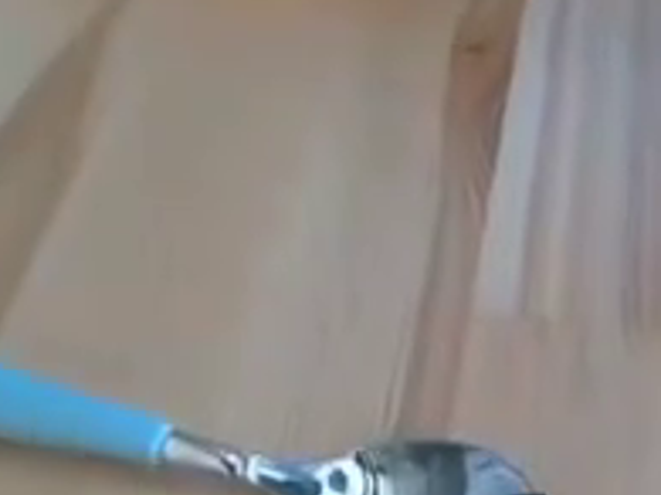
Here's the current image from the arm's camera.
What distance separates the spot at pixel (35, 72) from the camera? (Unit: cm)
28.7 cm.
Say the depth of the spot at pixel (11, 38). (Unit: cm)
29.7 cm.
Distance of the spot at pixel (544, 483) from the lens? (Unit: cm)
19.6 cm.
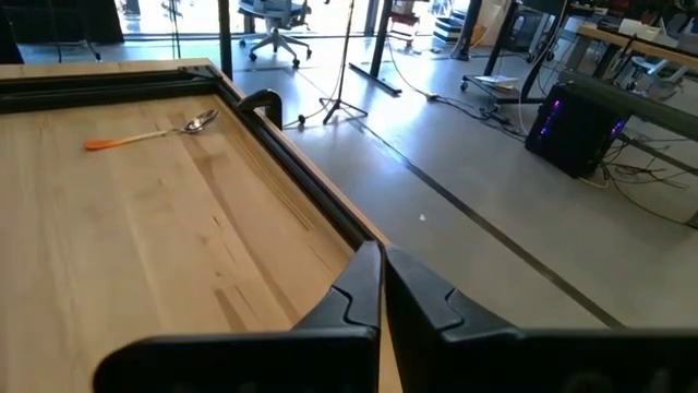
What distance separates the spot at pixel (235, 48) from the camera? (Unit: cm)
339.0 cm.
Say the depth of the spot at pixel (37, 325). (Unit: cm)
26.2 cm.
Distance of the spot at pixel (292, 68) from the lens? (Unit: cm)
324.8 cm.
